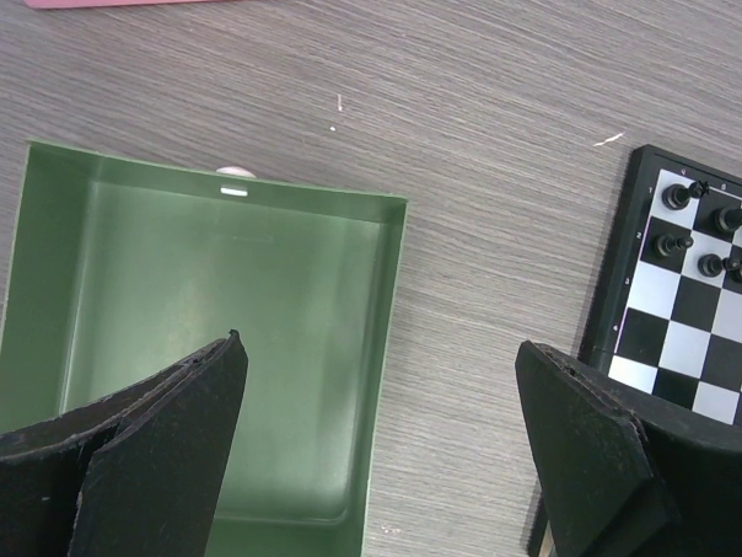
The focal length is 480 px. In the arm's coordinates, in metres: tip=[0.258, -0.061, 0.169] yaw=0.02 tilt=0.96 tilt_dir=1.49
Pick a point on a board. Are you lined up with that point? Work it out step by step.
Board: pixel (692, 337)
Spot straight below the gripper: (348, 345)
Offset right in the image ≈ 0.226 m
Offset up in the image ≈ 0.004 m
Image right, in the arm's axes = (cos(yaw), sin(yaw)) = (cos(0.02), sin(0.02)) = (1.000, 0.020)
Image up, in the arm's axes = (-sin(yaw), cos(yaw)) = (-0.020, 1.000)
Move = offset right · image right + offset up · image up = 0.226 · (1.000, 0.020) + 0.004 · (-0.020, 1.000) = (0.226, 0.009) m
New position = tip + move = (0.258, -0.061) + (0.226, 0.009) = (0.484, -0.052) m
Length of the move = √(0.226² + 0.009²) = 0.226 m
Lined up (within 0.02 m)? 0.226 ≥ 0.02, so no
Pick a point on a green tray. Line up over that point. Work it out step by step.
Green tray: pixel (138, 253)
Spot straight below the gripper: (348, 345)
Offset right in the image ≈ -0.125 m
Offset up in the image ≈ 0.055 m
Image right, in the arm's axes = (cos(yaw), sin(yaw)) = (cos(0.02), sin(0.02)) = (1.000, 0.020)
Image up, in the arm's axes = (-sin(yaw), cos(yaw)) = (-0.020, 1.000)
Move = offset right · image right + offset up · image up = -0.125 · (1.000, 0.020) + 0.055 · (-0.020, 1.000) = (-0.126, 0.052) m
New position = tip + move = (0.258, -0.061) + (-0.126, 0.052) = (0.132, -0.009) m
Length of the move = √((-0.126)² + 0.052²) = 0.136 m
Lined up to begin with (within 0.02 m)? 0.136 ≥ 0.02, so no
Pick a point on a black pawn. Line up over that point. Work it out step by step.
Black pawn: pixel (667, 244)
Spot straight below the gripper: (348, 345)
Offset right in the image ≈ 0.207 m
Offset up in the image ≈ 0.066 m
Image right, in the arm's axes = (cos(yaw), sin(yaw)) = (cos(0.02), sin(0.02)) = (1.000, 0.020)
Image up, in the arm's axes = (-sin(yaw), cos(yaw)) = (-0.020, 1.000)
Move = offset right · image right + offset up · image up = 0.207 · (1.000, 0.020) + 0.066 · (-0.020, 1.000) = (0.206, 0.070) m
New position = tip + move = (0.258, -0.061) + (0.206, 0.070) = (0.464, 0.009) m
Length of the move = √(0.206² + 0.070²) = 0.218 m
Lined up to begin with (within 0.02 m)? 0.218 ≥ 0.02, so no
